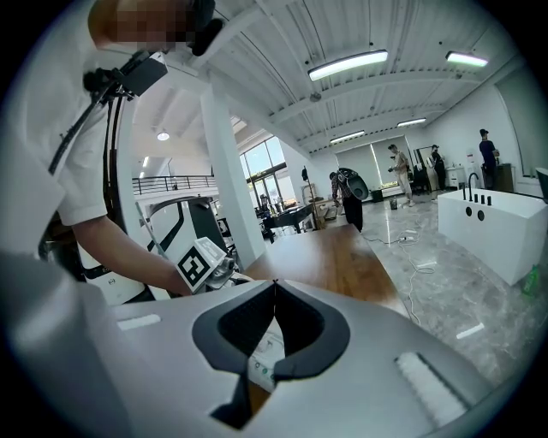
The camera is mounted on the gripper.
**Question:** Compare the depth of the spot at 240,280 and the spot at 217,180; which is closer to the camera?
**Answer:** the spot at 240,280

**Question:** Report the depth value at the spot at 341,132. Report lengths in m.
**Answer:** 3.4 meters

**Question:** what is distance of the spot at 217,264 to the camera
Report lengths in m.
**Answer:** 0.2 meters

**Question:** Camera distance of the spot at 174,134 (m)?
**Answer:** 3.9 meters

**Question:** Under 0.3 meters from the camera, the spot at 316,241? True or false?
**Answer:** false

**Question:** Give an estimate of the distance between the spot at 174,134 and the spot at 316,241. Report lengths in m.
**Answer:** 6.4 meters

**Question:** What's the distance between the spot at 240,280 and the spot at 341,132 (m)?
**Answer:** 4.8 meters

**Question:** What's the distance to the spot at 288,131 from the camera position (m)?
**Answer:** 3.3 meters

